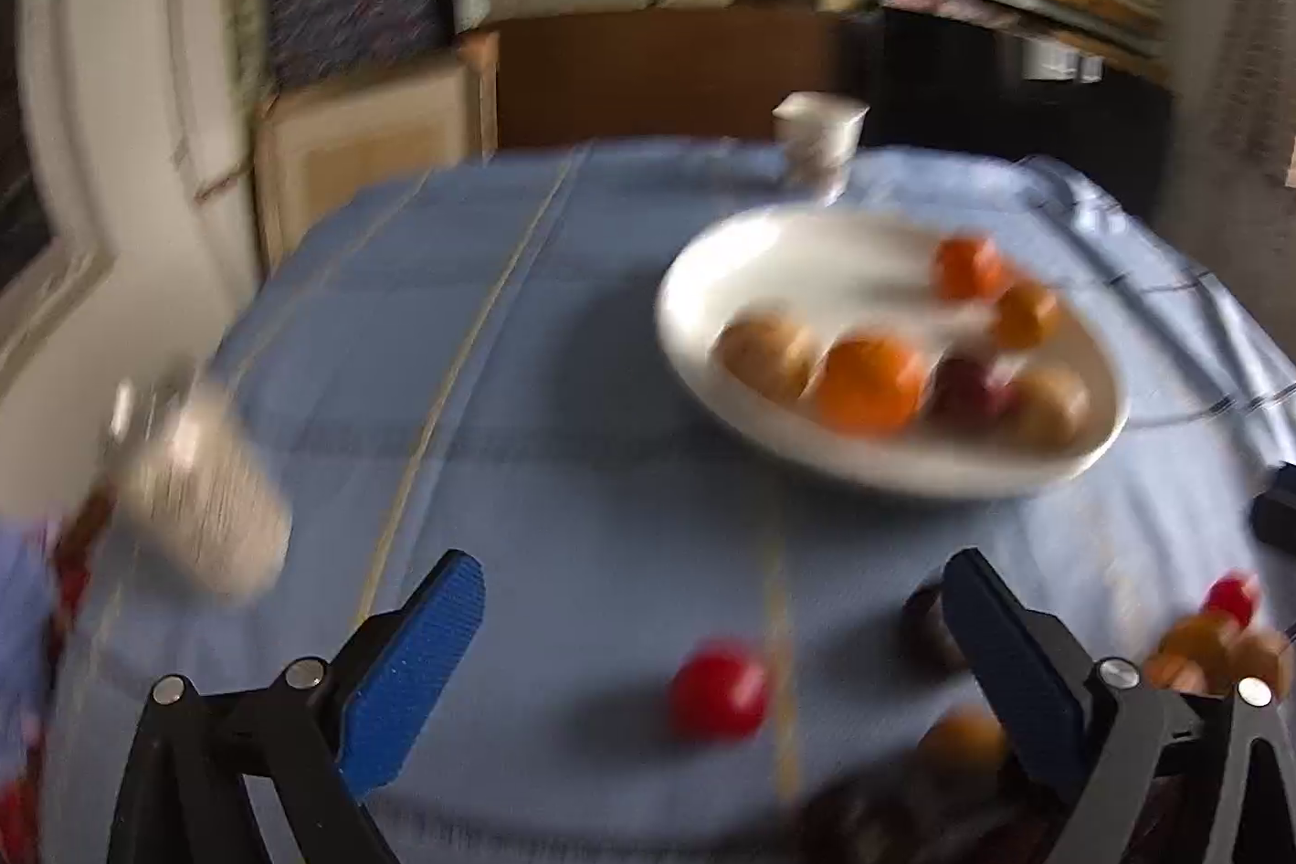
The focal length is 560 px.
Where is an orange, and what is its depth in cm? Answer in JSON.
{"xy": [874, 377], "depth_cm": 22.6}
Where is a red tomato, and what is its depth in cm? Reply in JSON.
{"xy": [721, 686], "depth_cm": 14.6}
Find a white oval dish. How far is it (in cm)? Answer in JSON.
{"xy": [838, 269], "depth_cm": 36.3}
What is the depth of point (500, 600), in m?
0.19
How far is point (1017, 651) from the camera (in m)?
0.07
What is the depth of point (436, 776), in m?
0.14
